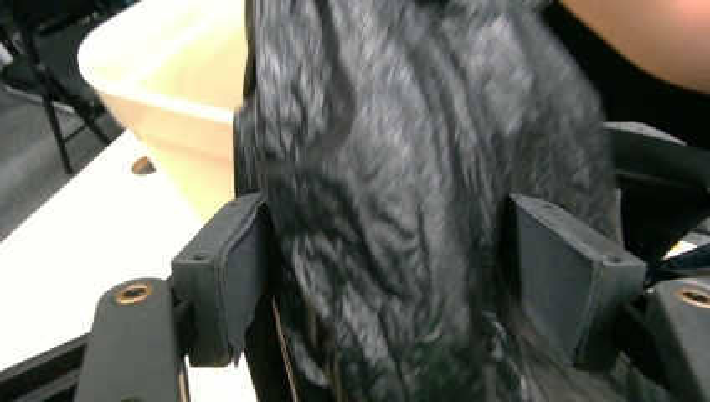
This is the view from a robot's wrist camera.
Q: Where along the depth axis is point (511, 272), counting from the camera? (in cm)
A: Approximately 9.4 cm
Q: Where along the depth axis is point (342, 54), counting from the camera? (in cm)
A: Approximately 9.7 cm
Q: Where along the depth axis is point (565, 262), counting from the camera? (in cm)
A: Approximately 7.4 cm
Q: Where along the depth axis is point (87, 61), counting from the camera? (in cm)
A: Approximately 14.0 cm
